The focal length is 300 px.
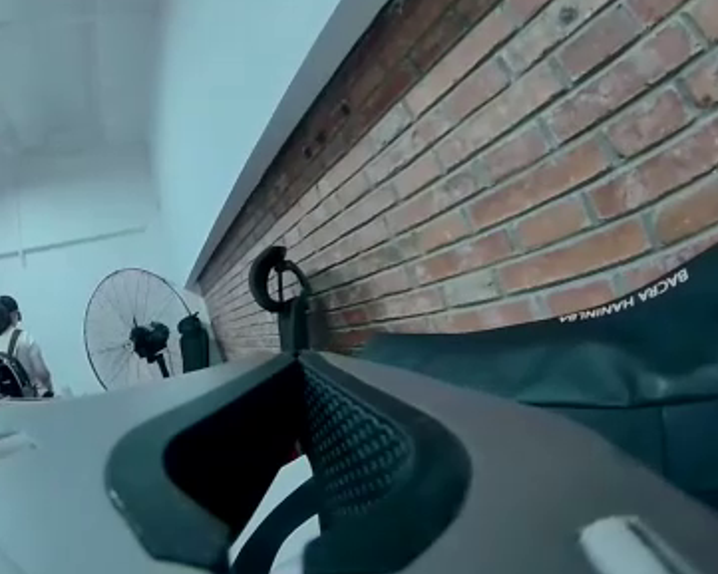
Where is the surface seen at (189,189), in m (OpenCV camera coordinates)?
(-0.875, -0.477, 1.335)

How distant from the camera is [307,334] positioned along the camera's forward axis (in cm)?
63.3

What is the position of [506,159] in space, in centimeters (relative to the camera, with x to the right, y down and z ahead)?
(23.2, -18.2, 41.9)

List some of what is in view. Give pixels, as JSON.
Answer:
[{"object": "bag", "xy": [601, 360]}]

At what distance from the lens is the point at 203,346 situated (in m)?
2.29

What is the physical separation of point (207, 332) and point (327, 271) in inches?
82.00

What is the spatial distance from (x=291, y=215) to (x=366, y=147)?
410 mm

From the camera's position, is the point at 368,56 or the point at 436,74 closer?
the point at 436,74

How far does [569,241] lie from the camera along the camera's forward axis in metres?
0.40

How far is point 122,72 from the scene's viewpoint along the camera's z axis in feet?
4.69

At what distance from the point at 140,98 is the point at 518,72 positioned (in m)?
2.81

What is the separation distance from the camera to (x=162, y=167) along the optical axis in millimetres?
1884

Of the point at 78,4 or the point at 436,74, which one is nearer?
the point at 436,74

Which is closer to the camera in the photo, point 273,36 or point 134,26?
point 273,36

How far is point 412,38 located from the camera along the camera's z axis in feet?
1.39

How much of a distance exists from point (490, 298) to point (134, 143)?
3.38m

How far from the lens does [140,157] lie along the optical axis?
231.7 cm

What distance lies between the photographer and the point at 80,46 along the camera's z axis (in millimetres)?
1039
